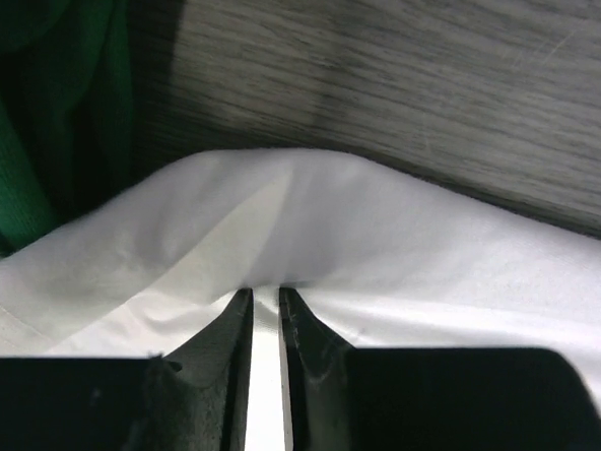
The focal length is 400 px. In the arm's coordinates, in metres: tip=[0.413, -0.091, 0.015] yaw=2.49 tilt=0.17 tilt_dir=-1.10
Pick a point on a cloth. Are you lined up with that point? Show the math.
Cloth: pixel (43, 88)
Going straight down, the gripper lands at: (268, 289)
Error right in the picture ≈ -0.034 m
Error up in the picture ≈ 0.089 m
Picture right, in the arm's axes = (cos(yaw), sin(yaw)) = (cos(2.49), sin(2.49)) = (-0.795, 0.606)
Picture up, in the arm's axes = (-sin(yaw), cos(yaw)) = (-0.606, -0.795)
Move = error right · picture right + error up · picture up = -0.034 · (-0.795, 0.606) + 0.089 · (-0.606, -0.795) = (-0.027, -0.091) m
Target = tip + move = (0.413, -0.091) + (-0.027, -0.091) = (0.386, -0.182) m
Distance to move = √((-0.027)² + (-0.091)²) = 0.095 m
Lined up (within 0.02 m)? 0.095 ≥ 0.02, so no
